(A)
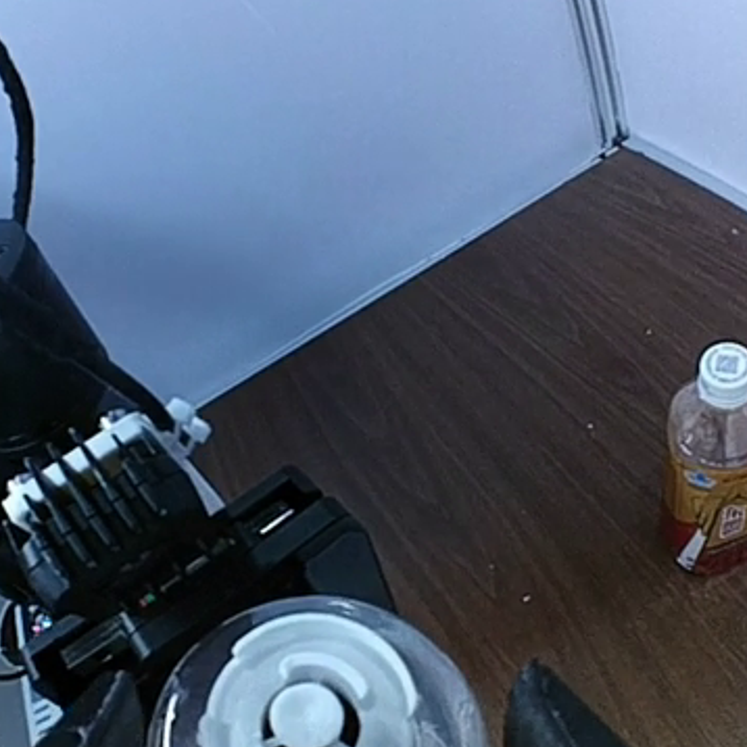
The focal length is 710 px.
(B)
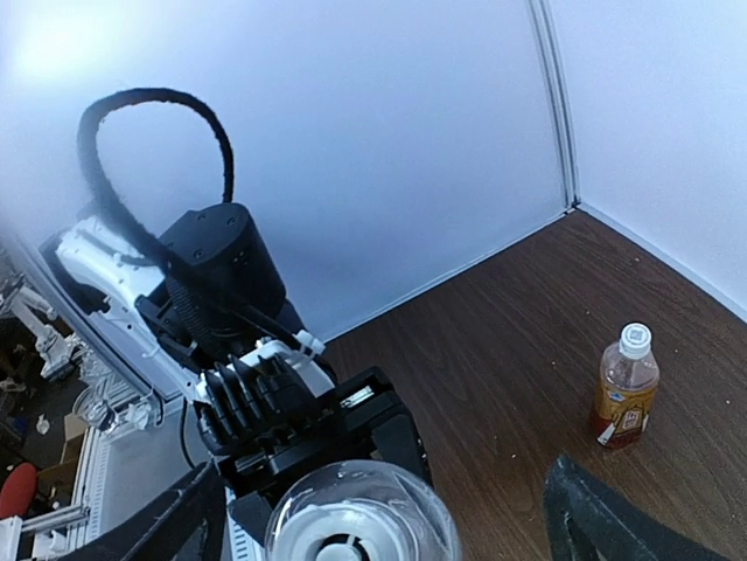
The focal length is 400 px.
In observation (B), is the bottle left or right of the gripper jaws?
Right.

